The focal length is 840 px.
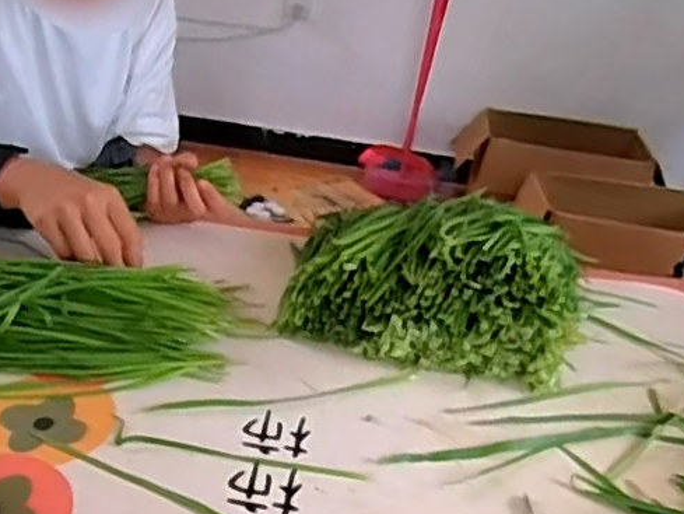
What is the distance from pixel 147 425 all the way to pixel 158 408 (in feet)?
0.062

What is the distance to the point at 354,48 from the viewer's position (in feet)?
9.292

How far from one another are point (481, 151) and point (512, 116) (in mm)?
220

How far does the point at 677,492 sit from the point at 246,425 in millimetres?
295

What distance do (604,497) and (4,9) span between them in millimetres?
774

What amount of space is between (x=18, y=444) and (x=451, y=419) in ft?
1.015

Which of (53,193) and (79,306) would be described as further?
(53,193)

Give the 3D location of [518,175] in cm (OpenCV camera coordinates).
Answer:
(48.7, -22.3, 245.7)

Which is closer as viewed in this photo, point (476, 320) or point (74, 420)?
point (74, 420)

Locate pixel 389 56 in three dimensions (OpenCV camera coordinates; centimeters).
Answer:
(14.7, -64.6, 282.8)

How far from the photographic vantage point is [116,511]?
493 mm

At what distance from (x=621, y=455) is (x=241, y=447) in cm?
27.1

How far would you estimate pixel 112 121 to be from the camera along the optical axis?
103.0 cm

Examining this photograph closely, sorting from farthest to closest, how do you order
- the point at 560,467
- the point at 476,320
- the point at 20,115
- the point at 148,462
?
the point at 20,115, the point at 476,320, the point at 560,467, the point at 148,462

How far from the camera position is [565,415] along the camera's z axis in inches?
25.81

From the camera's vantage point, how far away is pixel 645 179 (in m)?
2.435

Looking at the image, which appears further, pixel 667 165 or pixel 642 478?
pixel 667 165

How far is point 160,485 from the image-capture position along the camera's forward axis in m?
0.521

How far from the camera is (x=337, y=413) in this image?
61.5 centimetres

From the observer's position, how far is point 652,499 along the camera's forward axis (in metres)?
0.581

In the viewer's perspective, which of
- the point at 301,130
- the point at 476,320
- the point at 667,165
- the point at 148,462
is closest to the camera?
the point at 148,462

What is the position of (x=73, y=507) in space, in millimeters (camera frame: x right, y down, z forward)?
(-164, 153, 492)

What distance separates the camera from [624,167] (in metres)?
2.432
